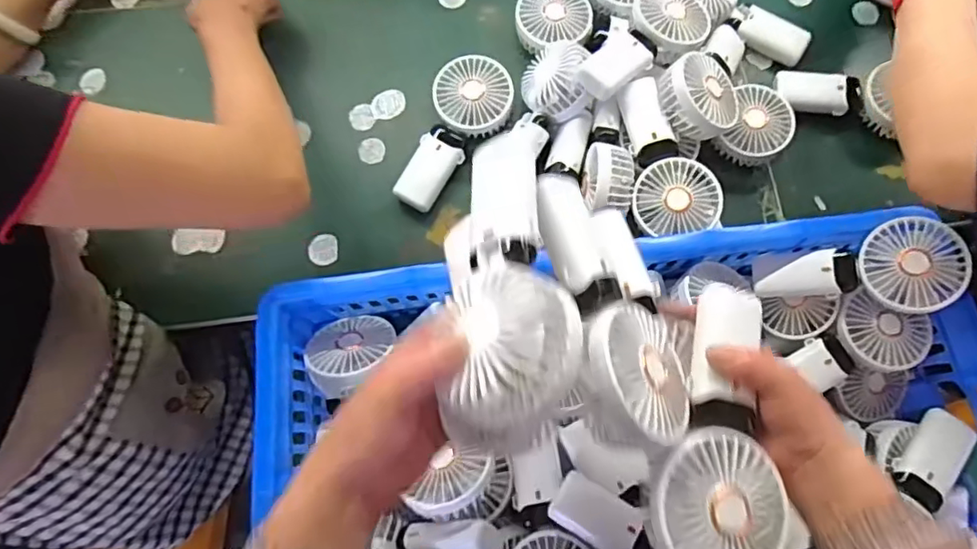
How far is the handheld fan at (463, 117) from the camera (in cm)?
64.5
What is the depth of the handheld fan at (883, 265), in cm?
57.0
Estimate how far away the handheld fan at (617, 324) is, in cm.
39.0
